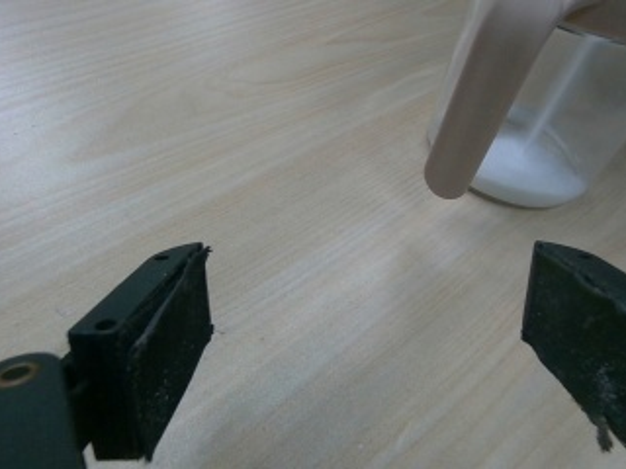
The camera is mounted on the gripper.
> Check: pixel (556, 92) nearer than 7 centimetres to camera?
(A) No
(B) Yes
A
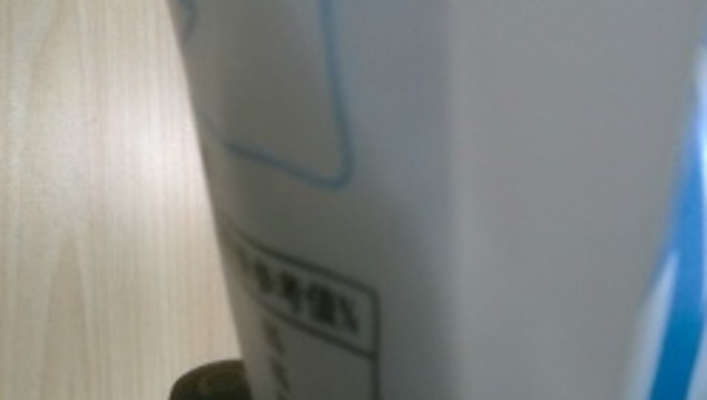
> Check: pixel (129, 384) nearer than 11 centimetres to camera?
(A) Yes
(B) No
B
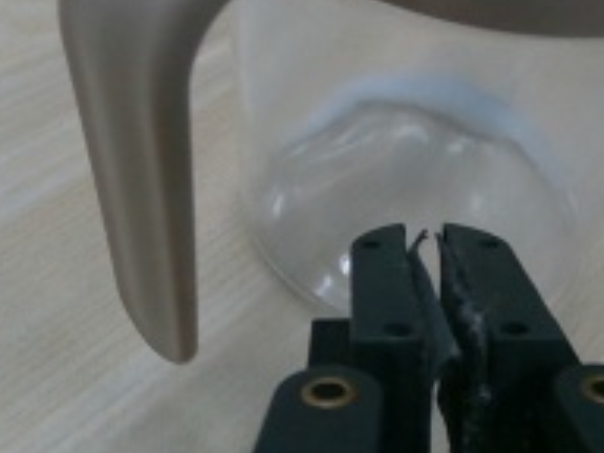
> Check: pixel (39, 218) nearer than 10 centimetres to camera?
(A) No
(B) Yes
A
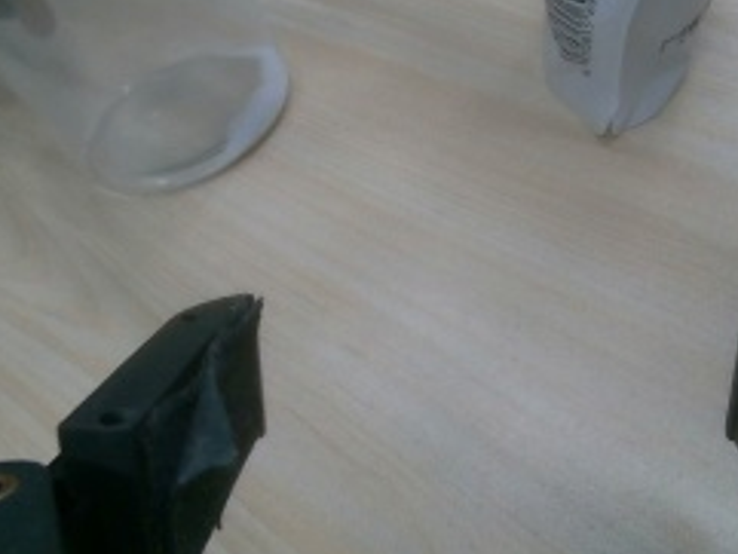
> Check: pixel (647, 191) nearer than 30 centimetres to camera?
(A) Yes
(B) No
A
